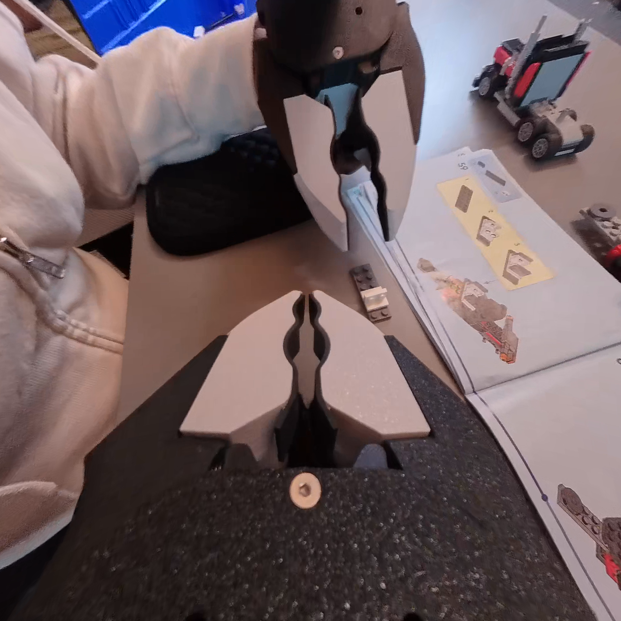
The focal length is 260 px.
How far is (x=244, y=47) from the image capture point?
0.198 metres

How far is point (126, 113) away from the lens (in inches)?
8.89

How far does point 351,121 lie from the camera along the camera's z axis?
0.180m

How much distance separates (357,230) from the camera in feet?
0.742

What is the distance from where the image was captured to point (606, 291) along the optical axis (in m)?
0.176

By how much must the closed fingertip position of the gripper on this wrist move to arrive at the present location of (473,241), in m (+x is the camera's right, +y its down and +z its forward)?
(0.132, -0.047, 0.063)

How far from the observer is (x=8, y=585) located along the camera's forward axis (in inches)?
8.46

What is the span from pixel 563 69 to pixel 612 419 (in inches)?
10.91

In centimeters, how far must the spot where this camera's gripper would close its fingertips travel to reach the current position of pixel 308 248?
9.2

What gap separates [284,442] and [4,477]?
17.0 cm

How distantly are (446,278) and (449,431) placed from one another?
0.518 feet

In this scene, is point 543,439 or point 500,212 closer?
point 543,439

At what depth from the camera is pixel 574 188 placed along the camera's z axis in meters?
0.219

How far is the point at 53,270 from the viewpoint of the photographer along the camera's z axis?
174 millimetres

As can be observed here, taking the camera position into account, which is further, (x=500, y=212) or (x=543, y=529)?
(x=500, y=212)

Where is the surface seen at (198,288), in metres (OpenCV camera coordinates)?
(-0.095, -0.019, 0.220)

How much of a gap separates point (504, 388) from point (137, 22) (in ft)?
1.850

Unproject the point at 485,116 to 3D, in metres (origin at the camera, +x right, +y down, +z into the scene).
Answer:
(0.180, -0.199, 0.268)

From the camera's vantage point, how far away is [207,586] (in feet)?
0.129

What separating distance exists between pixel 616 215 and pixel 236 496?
1.036 feet

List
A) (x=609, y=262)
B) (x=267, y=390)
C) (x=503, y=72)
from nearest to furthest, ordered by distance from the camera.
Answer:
(x=267, y=390)
(x=609, y=262)
(x=503, y=72)

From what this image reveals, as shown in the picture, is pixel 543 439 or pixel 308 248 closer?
pixel 543 439

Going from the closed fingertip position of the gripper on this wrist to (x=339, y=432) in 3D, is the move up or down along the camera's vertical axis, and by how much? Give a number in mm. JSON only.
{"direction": "down", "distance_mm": 41}

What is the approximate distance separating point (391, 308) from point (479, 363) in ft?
0.215

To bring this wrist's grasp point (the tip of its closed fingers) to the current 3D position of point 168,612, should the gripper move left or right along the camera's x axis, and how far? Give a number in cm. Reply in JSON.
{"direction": "left", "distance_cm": 1.8}

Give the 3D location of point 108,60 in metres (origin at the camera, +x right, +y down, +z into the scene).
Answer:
(-0.164, -0.204, 0.213)

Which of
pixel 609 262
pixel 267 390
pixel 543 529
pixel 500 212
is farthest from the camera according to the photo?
pixel 500 212
